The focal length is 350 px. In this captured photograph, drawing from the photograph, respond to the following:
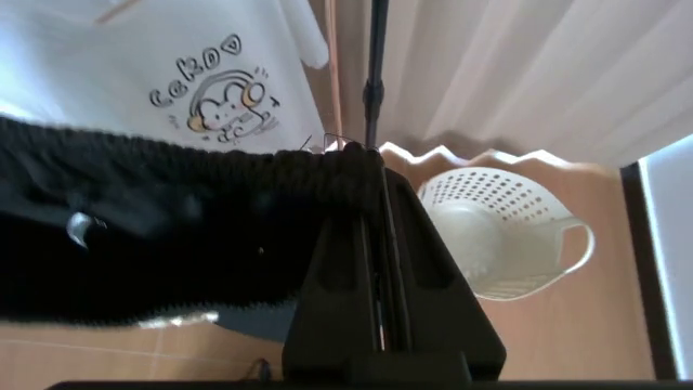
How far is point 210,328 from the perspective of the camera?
122.5 cm

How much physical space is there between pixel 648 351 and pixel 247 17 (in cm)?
159.3

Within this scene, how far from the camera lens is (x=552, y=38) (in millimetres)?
749

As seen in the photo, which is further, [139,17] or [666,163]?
[666,163]

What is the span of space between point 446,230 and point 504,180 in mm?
307

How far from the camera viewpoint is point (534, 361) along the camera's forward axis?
1.185m

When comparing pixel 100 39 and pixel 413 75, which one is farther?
pixel 413 75

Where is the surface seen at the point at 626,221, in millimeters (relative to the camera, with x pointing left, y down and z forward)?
(-1090, 106, 1352)

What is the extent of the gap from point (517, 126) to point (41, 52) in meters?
1.168

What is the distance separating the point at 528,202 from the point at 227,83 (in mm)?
952

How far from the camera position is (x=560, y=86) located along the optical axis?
915 mm

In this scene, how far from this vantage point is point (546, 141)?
1.222 metres

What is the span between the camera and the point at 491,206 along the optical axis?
49.74 inches

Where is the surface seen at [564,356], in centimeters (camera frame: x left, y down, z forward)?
(-75.1, 55.6, 119.2)

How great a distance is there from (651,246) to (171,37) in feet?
5.146

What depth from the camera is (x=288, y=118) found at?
794mm

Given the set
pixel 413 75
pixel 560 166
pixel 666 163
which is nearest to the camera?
pixel 413 75

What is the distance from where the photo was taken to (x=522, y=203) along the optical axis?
1.131 metres

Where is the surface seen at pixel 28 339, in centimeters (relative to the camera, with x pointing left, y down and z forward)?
(111.5, 51.3, 122.7)

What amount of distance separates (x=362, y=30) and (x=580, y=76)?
1.858 feet

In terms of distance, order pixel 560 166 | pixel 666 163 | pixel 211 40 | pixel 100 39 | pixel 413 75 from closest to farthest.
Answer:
1. pixel 100 39
2. pixel 211 40
3. pixel 413 75
4. pixel 666 163
5. pixel 560 166

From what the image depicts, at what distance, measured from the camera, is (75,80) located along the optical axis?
0.425 meters

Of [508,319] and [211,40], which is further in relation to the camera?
[508,319]
